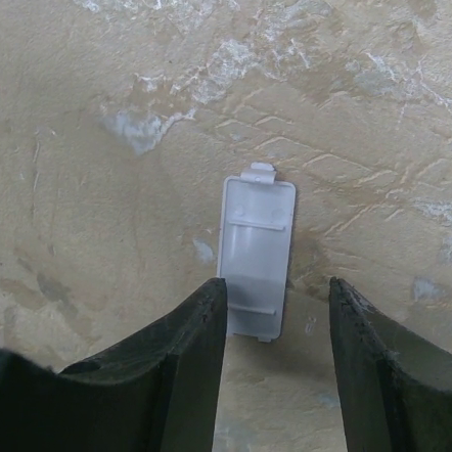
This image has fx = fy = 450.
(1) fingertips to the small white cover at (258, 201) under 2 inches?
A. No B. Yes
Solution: B
